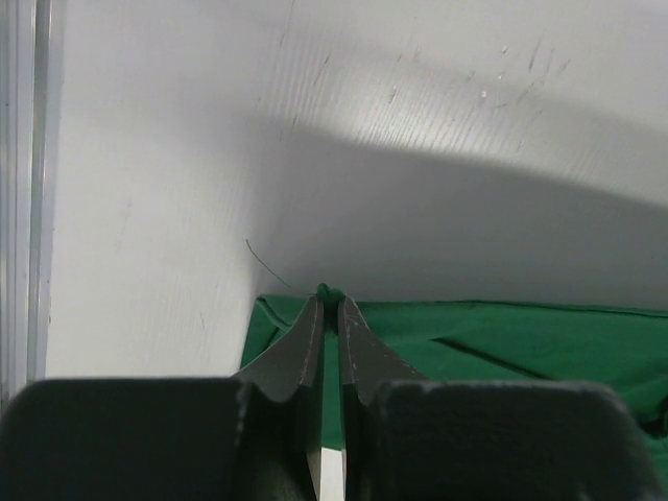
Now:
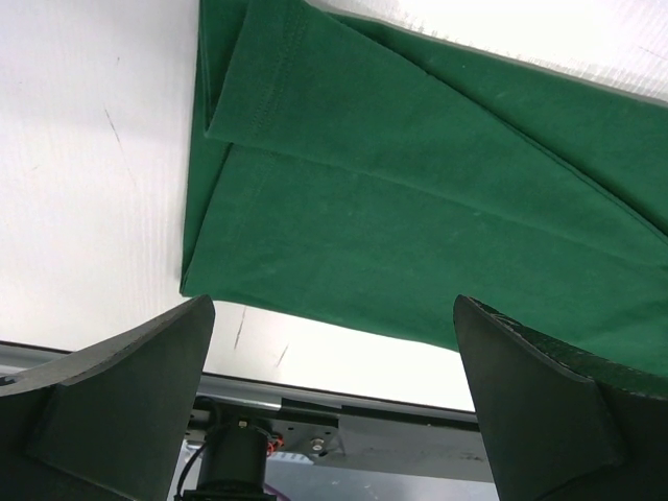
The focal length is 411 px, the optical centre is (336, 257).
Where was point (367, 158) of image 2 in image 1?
hidden
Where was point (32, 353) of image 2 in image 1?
hidden
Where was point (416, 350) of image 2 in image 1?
hidden
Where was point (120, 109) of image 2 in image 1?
[211, 313]
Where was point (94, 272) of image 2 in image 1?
hidden
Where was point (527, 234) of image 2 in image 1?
hidden
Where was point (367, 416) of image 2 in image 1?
out of view
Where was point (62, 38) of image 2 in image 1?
[187, 278]
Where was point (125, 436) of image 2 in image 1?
on the gripper
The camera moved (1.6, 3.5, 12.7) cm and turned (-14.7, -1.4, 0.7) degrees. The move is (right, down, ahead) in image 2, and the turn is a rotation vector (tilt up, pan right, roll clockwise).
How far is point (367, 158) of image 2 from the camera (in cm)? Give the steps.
Same point in image 1: hidden, so can't triangulate
Estimated depth ~ 21.9 cm
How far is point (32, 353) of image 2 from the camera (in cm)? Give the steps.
Same point in image 1: hidden, so can't triangulate
Estimated depth ~ 33.7 cm
